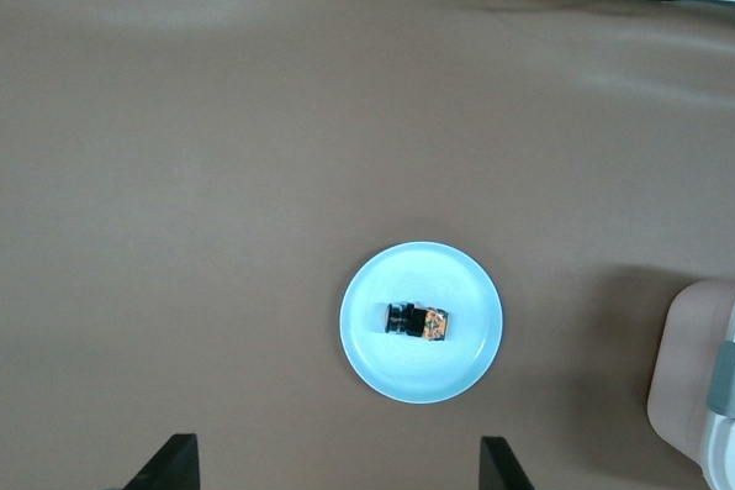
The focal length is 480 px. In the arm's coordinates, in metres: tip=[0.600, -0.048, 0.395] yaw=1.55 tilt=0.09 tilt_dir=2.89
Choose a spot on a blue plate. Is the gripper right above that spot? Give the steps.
Blue plate: pixel (432, 275)
Where the gripper would land: (354, 334)
Gap right in the image ≈ 0.092 m
Gap up in the image ≈ 0.067 m
Image right, in the arm's axes = (cos(yaw), sin(yaw)) = (cos(1.55), sin(1.55)) = (0.021, 1.000)
Image up, in the arm's axes = (-sin(yaw), cos(yaw)) = (-1.000, 0.021)
Move = gap right * image right + gap up * image up = 0.092 * (0.021, 1.000) + 0.067 * (-1.000, 0.021) = (-0.065, 0.093) m
Goal = tip + move = (0.600, -0.048) + (-0.065, 0.093) = (0.535, 0.045) m
Length of the move = sqrt((-0.065)^2 + 0.093^2) = 0.113 m
Lined up (within 0.02 m)? 0.113 >= 0.02, so no
